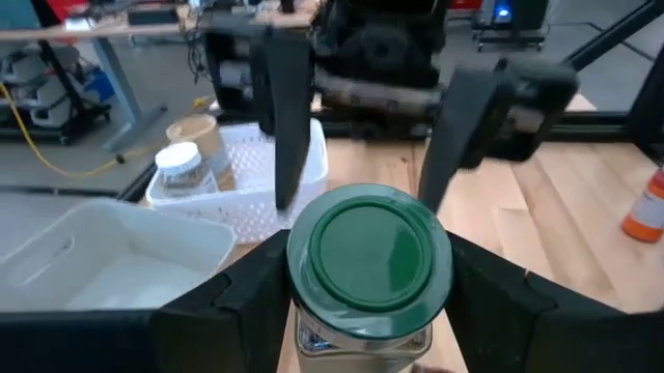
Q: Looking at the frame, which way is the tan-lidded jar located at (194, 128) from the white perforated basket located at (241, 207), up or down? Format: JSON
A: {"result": "up"}
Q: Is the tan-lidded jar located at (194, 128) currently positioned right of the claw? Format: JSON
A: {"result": false}
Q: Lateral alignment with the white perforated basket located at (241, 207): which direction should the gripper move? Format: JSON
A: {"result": "left"}
